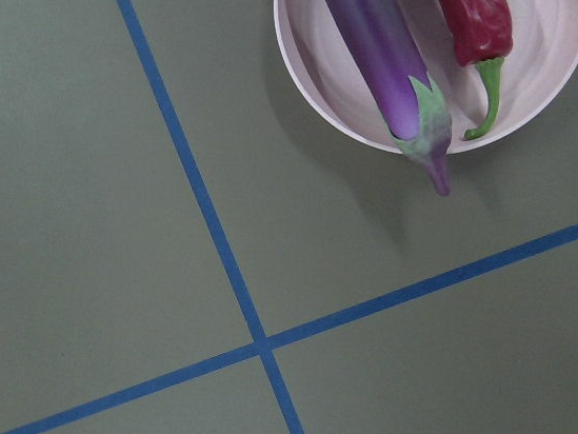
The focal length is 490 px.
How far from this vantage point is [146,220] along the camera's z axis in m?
0.373

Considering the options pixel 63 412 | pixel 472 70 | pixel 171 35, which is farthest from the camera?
pixel 63 412

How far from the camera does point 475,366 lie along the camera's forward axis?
0.351m

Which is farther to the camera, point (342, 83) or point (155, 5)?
point (155, 5)

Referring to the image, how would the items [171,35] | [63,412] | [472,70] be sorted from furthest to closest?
[63,412] → [171,35] → [472,70]

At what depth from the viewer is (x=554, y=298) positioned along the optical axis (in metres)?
0.342

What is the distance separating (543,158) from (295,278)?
7.58 inches

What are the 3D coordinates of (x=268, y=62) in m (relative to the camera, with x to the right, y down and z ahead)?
(-0.015, -0.113, 0.355)

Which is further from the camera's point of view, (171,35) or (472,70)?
(171,35)

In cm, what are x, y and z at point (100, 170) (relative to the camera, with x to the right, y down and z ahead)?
(-14.6, -3.6, 37.6)

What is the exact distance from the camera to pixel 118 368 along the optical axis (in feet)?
1.252

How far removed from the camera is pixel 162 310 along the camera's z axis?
0.375m

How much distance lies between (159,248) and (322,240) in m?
0.125

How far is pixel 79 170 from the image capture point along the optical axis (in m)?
0.378

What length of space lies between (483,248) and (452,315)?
0.053m

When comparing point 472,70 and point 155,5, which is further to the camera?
point 155,5

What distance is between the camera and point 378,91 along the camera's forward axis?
0.973 ft

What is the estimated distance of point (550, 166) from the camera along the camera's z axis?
33.7 centimetres

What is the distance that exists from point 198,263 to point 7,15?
24.8 cm

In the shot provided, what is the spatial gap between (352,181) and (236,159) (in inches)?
3.42

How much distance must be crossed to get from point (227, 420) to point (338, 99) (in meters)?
0.253

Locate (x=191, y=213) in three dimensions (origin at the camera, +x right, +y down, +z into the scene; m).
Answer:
(-0.074, -0.003, 0.369)

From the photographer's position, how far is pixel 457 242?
0.347m
